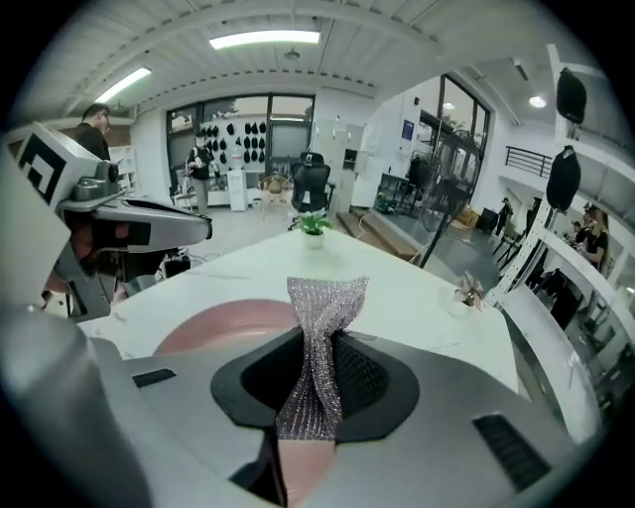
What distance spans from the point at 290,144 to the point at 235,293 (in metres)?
3.40

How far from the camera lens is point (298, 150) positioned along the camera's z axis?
271.0 cm

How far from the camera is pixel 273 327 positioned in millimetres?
197

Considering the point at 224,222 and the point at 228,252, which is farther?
the point at 224,222

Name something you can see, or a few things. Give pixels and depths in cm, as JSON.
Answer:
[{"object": "scrubber", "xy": [319, 332], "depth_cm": 9.0}, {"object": "plate", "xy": [223, 321], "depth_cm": 18.3}]

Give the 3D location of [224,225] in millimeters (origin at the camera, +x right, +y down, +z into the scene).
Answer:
(-1538, -501, 2188)

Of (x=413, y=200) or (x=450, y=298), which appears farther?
(x=413, y=200)

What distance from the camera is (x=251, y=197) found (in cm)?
283.4

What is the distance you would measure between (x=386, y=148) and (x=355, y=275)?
3516mm

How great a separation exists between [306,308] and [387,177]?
11.766 ft

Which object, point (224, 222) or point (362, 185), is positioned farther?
point (362, 185)

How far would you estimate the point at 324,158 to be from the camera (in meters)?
2.40

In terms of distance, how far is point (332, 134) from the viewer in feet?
7.15

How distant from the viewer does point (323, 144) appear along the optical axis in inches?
89.30

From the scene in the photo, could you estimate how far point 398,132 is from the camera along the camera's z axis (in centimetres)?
241.8

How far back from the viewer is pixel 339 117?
2175mm

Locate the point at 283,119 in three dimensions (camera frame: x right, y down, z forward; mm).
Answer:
(-709, -2750, 2334)

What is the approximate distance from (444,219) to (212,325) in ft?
4.60
